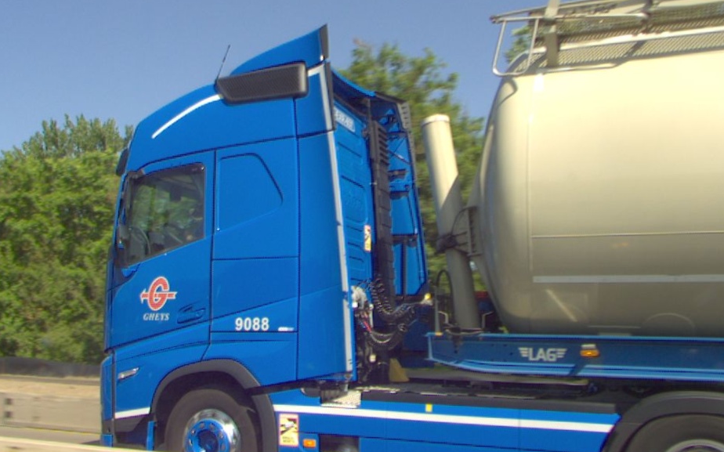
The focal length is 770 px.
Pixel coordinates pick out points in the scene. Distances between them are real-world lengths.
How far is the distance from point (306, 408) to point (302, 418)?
91 millimetres

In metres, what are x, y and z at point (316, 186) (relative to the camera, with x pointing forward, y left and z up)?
(6.39, 0.39, 0.31)

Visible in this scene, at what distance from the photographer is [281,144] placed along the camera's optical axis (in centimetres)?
661

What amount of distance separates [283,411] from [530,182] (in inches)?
110

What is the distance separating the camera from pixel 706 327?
5752mm

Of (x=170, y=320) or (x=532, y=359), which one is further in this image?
(x=170, y=320)

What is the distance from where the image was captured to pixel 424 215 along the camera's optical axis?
8.03 m

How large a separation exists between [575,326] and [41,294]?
888 inches

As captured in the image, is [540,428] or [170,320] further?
[170,320]

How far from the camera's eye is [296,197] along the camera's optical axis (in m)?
6.46

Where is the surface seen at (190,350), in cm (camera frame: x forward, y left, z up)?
(660, 151, -105)

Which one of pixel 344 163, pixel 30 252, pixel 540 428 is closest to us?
pixel 540 428

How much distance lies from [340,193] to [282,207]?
0.53 meters

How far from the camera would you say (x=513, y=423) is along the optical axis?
561 cm

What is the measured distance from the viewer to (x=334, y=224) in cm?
628

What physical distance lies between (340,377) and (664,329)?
2422 mm

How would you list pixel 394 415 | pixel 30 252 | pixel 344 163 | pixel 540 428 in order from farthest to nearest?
pixel 30 252, pixel 344 163, pixel 394 415, pixel 540 428

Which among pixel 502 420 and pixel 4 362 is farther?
pixel 4 362

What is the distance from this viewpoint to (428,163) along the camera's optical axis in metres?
8.38

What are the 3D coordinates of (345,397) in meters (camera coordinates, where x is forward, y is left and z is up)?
(6.05, 0.13, -1.31)

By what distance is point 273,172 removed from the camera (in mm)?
6556

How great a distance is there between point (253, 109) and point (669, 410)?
13.4 ft

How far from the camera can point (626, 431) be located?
5.36 metres
